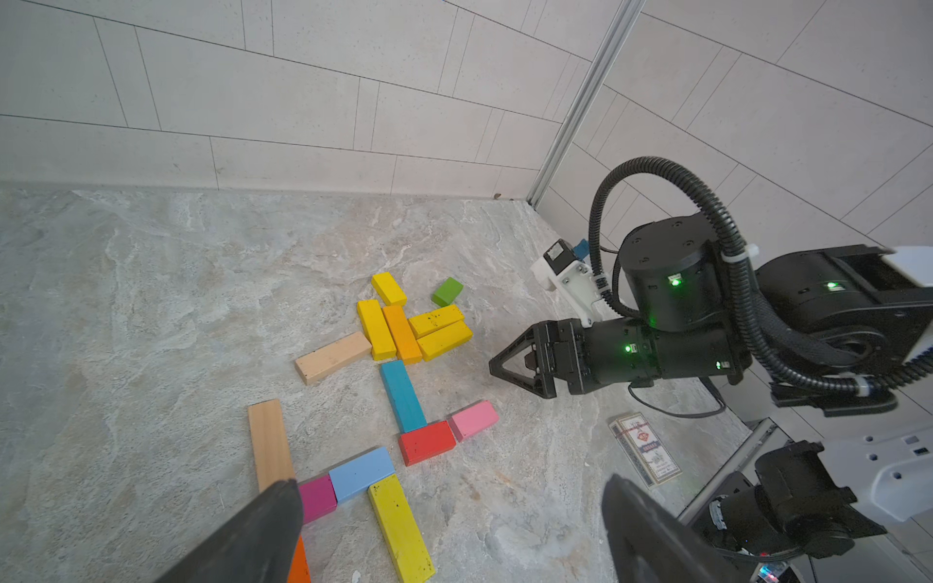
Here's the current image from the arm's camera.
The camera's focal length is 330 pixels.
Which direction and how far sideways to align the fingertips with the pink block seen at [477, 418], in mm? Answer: Right: 31 mm
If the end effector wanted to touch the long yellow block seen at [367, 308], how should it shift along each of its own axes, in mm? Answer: Left: 121 mm / down: 123 mm / forward: 346 mm
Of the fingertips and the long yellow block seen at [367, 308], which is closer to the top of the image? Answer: The long yellow block seen at [367, 308]
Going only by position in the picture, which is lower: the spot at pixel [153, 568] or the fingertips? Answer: The spot at pixel [153, 568]
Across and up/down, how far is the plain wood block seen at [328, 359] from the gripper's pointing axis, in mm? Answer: Left: 148 mm / down: 140 mm
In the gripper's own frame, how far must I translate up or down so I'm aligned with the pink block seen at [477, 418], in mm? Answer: Down: 214 mm
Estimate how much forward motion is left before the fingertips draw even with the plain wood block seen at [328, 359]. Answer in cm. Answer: 25.7 cm
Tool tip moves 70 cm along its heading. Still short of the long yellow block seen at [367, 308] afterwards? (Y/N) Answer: N
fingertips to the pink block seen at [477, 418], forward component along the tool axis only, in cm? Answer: 24.3 cm
